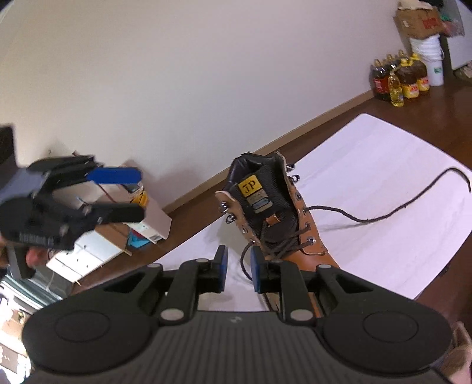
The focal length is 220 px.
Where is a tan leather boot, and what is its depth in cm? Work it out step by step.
Position in the image: (259, 198)
Edge pixels: (241, 231), (304, 204)
Size in the image = √((304 - 241)² + (231 - 204)²) = 69 px
Real size ≈ 8.5 cm
Distance from the camera = focal length × real size / size in the image = 220 × 8.5 / 69 = 27.1 cm
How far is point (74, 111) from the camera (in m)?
1.257
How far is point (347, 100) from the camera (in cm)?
150.6
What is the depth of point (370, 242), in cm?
30.0
